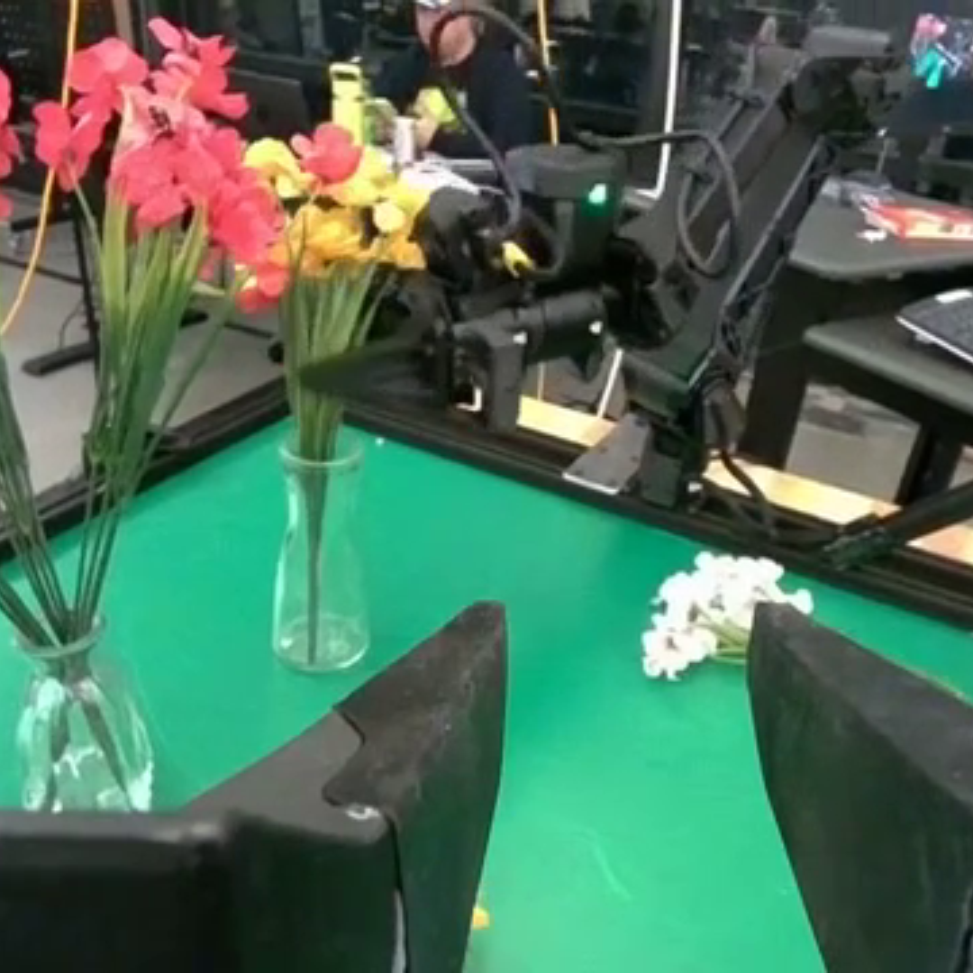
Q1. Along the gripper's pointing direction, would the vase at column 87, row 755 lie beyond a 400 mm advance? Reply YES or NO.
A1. NO

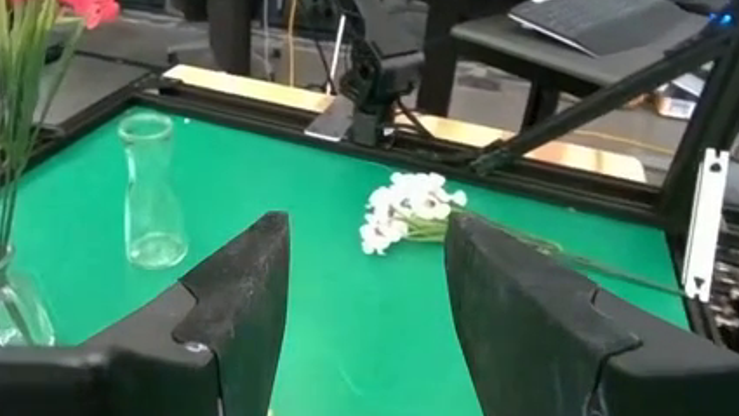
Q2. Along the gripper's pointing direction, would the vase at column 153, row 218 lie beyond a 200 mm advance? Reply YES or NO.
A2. YES

